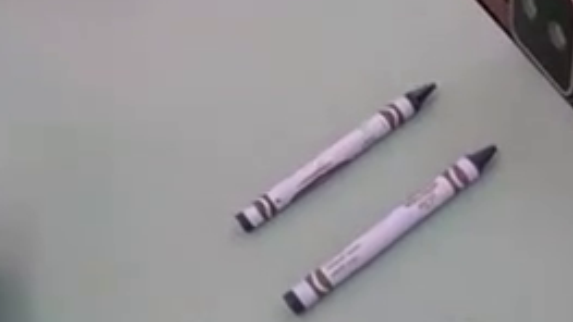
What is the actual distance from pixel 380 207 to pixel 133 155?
127 millimetres

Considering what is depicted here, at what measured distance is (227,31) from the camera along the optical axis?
0.37 m

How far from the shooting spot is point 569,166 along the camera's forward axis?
0.25 meters

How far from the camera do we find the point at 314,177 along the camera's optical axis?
0.28m

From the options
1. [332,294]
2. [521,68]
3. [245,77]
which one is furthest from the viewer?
[245,77]

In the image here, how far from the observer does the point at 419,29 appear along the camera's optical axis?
322 mm

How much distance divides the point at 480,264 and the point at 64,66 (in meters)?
0.26

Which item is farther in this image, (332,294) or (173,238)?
(173,238)

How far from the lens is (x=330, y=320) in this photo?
244 mm

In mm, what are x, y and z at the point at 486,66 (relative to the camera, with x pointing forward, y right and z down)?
(297, 81, -38)

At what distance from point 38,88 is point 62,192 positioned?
0.282 ft

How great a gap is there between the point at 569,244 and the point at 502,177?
37mm

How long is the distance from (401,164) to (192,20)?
0.522 feet

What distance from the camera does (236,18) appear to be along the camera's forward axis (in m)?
0.37

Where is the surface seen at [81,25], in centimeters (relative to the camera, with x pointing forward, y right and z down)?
(41.4, -11.9, -7.8)

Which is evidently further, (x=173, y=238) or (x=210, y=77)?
(x=210, y=77)

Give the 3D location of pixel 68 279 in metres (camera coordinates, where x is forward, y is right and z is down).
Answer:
(0.296, -0.094, 0.051)

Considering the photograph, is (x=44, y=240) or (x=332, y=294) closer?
(x=332, y=294)

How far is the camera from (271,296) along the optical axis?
10.15 inches

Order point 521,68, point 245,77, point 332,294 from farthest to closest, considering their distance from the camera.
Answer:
point 245,77
point 521,68
point 332,294

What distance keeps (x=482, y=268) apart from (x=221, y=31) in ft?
0.63

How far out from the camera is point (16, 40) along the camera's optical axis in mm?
428

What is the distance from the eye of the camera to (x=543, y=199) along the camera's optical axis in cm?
24.8
